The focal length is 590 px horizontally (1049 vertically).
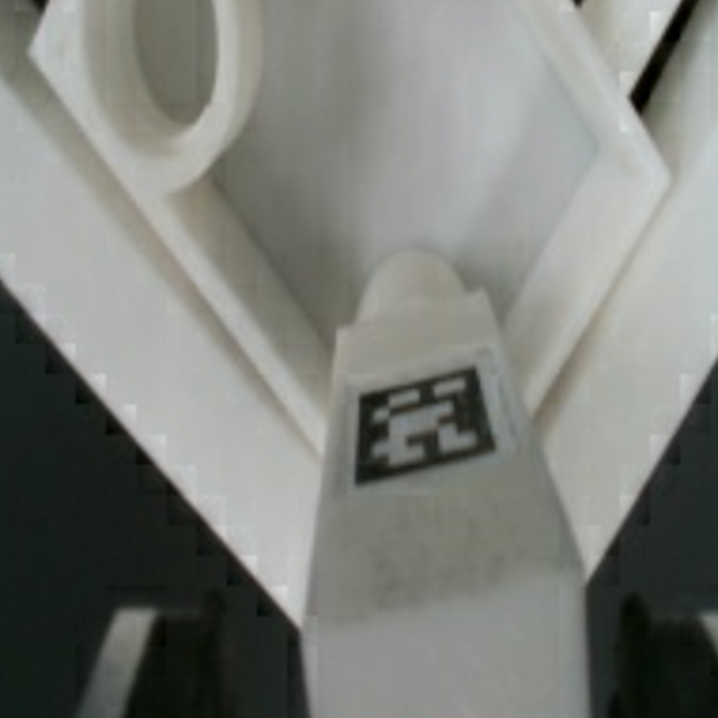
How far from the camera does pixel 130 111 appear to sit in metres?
0.128

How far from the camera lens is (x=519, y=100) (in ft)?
0.454

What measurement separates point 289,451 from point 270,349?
0.044 feet

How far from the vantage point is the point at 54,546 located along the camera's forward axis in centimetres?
16.6

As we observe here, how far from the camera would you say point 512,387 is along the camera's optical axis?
0.092 m

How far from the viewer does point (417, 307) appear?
0.395 feet

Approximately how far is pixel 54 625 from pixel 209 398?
0.254 feet

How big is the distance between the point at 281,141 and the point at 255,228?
1.4 centimetres

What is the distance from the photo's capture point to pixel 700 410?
0.153 meters

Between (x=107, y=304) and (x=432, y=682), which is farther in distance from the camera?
(x=107, y=304)

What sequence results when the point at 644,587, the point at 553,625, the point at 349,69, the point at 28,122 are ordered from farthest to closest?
the point at 644,587, the point at 349,69, the point at 28,122, the point at 553,625

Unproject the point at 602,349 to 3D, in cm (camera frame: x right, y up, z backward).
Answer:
(5.1, 0.1, -12.2)

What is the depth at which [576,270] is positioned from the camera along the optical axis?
0.410ft

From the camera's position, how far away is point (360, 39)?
0.137 meters

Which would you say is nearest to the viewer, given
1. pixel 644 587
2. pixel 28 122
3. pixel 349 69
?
pixel 28 122

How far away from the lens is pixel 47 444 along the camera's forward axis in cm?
16.0

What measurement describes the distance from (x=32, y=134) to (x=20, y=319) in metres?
0.045

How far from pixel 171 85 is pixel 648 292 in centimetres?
10.8

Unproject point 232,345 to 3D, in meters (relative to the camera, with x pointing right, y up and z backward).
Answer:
(-0.026, 0.002, -0.126)

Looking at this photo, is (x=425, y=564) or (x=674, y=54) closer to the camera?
(x=425, y=564)

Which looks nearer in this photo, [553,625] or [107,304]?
[553,625]

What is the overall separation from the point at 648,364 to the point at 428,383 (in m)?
0.054

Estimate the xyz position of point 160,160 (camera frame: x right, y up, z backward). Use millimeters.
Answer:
(-39, 22, -119)
